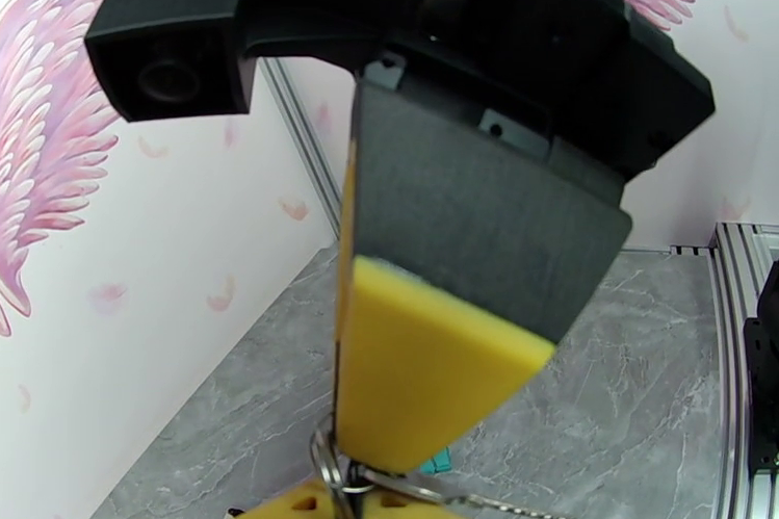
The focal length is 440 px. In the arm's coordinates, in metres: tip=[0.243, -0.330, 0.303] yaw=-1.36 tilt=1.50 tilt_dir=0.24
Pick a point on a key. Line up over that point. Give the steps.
Key: pixel (416, 486)
Where the gripper would land: (364, 490)
Gap right in the picture ≈ 0.014 m
Gap up in the picture ≈ -0.006 m
Picture right, in the arm's axes = (cos(yaw), sin(yaw)) = (cos(-1.36), sin(-1.36)) = (0.209, -0.978)
Picture up, in the arm's axes = (-sin(yaw), cos(yaw)) = (0.978, 0.209)
Move = gap right × picture right + gap up × picture up = 0.014 × (0.209, -0.978) + (-0.006) × (0.978, 0.209) = (-0.003, -0.015) m
Target = tip + move = (0.243, -0.330) + (-0.003, -0.015) = (0.240, -0.345) m
Length of the move = √((-0.003)² + (-0.015)²) = 0.015 m
Lined up before moving (within 0.02 m)? 0.015 < 0.02, so yes
